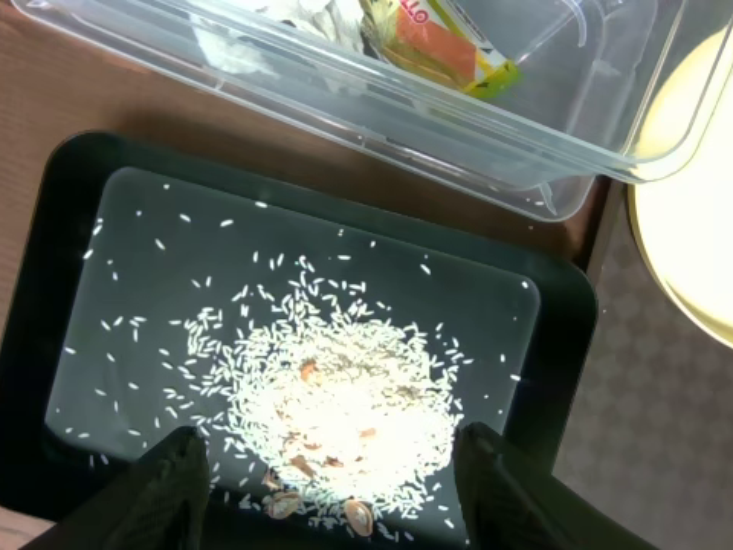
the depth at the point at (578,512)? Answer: 6.2 cm
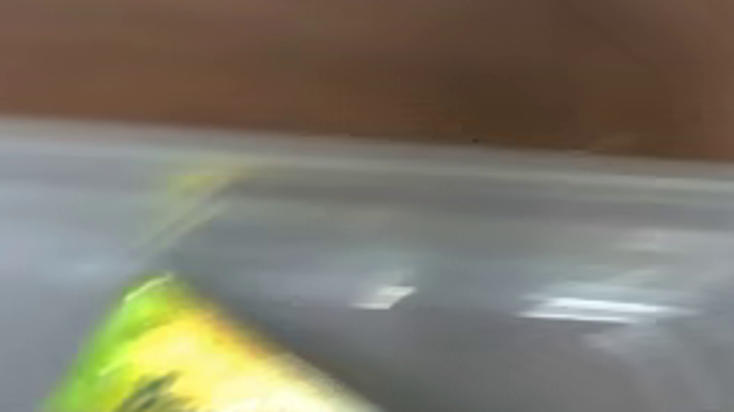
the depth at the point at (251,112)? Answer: 29.6 cm
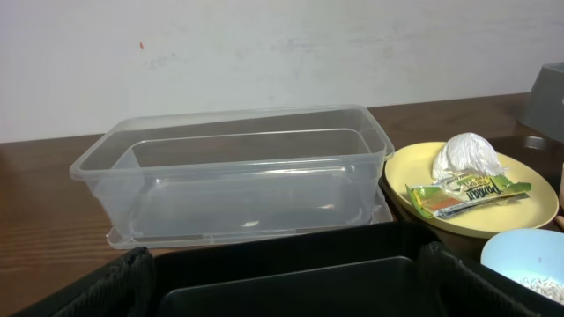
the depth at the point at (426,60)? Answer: 57.6 cm
